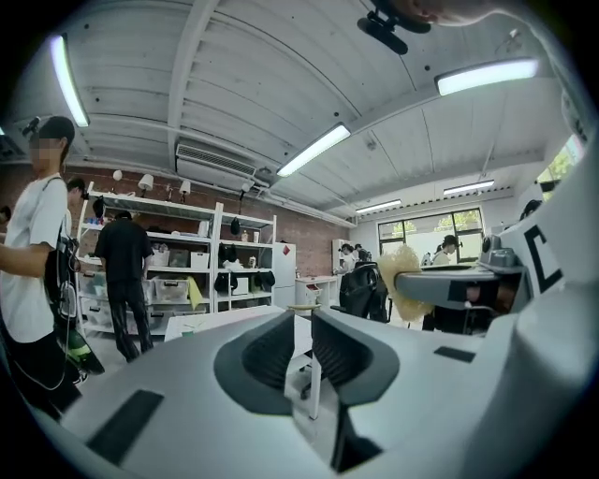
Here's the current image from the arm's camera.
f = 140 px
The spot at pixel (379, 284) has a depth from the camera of 1.4m.
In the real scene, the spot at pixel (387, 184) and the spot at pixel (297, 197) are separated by 2.3m, point to point.
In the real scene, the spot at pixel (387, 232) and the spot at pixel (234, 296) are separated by 5.1m, point to point.
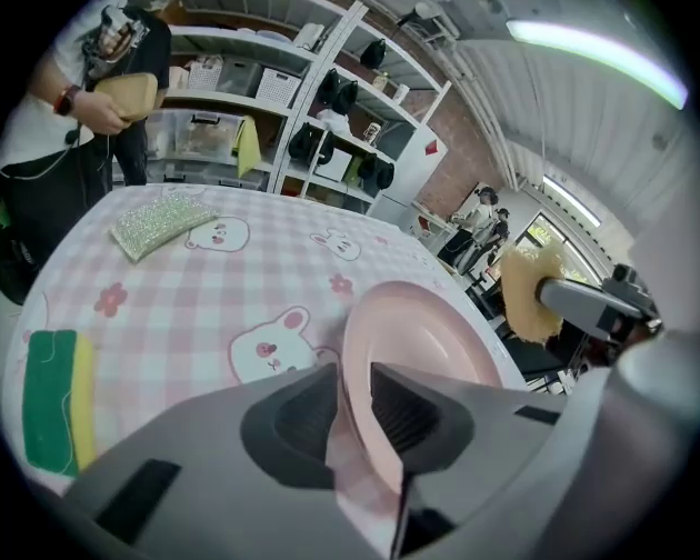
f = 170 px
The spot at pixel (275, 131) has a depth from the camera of 1.2m.
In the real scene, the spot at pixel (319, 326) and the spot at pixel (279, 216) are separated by 0.2m, point to point.
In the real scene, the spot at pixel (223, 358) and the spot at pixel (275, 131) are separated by 2.0m, point to point.
